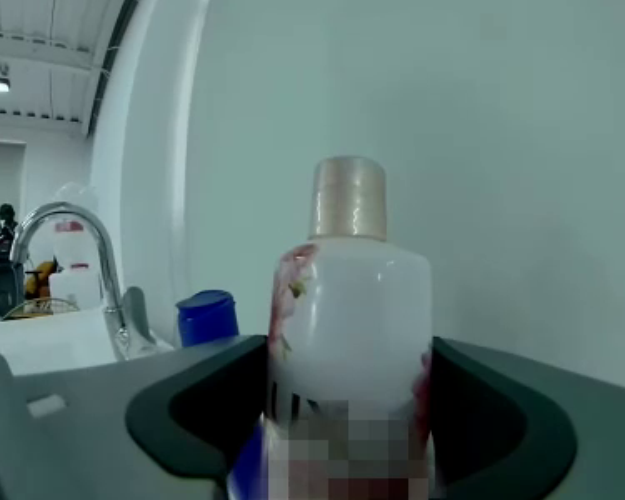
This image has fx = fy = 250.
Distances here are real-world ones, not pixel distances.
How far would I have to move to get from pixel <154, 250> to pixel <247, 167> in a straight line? about 369 millimeters
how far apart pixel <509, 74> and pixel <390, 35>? about 150 millimeters
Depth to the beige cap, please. about 84 millimeters
